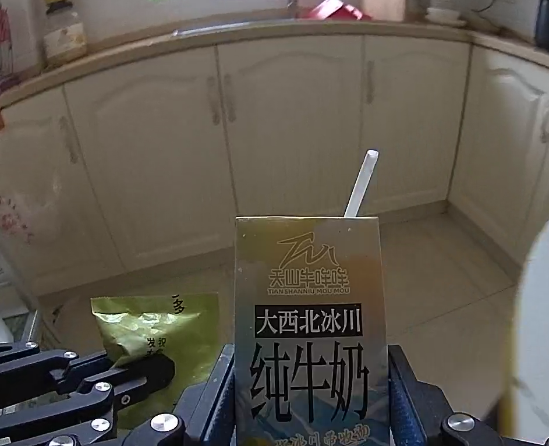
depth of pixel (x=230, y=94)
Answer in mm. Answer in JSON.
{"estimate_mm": 946}
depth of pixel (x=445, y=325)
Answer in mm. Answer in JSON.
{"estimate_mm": 986}
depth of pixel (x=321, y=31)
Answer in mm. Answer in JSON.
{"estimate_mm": 899}
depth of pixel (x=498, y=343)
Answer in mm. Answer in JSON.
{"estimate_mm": 891}
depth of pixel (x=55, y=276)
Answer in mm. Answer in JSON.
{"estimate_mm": 1082}
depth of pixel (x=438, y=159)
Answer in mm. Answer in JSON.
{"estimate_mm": 1259}
